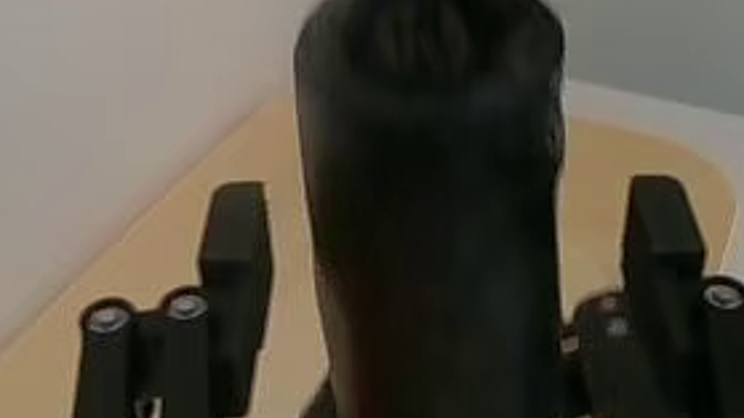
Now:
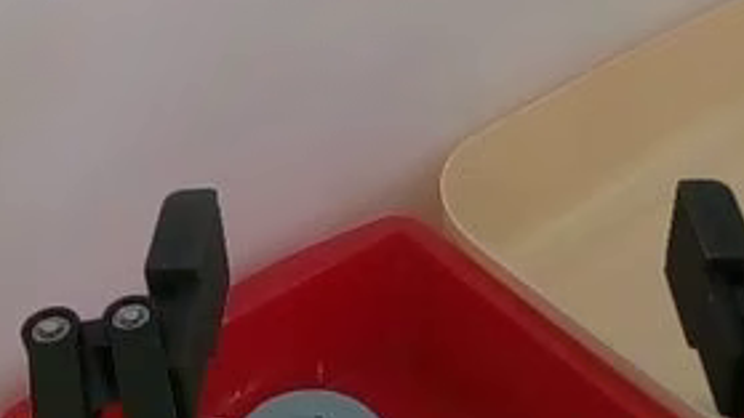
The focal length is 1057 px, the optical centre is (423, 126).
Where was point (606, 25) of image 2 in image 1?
[66, 237]
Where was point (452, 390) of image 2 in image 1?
out of view
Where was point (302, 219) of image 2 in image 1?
out of view
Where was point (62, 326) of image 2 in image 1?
on the gripper
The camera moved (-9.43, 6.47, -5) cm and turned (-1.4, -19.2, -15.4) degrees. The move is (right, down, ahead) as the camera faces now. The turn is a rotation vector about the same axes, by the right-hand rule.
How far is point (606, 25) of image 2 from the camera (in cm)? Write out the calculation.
Same point in image 1: (66, 237)
Lens distortion: small
With the camera's turn undone = (66, 237) rotated by (1.4, 19.2, 15.4) degrees = (417, 158)
Parallax in x = 417 - 606 = -189 px
Pixels from centre = 417 - 423 = -6 px
Depth = (focal length * move right - pixels from centre * move ahead) / parallax = (1057 * (-9.43) - (-6) * (-5)) / (-189) = (-9967.51 - 30) / (-189) = -9997.51 / (-189) = 52.9 cm
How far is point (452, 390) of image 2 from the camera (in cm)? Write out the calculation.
Same point in image 1: out of view, so can't triangulate
Depth ≈ 43.0 cm
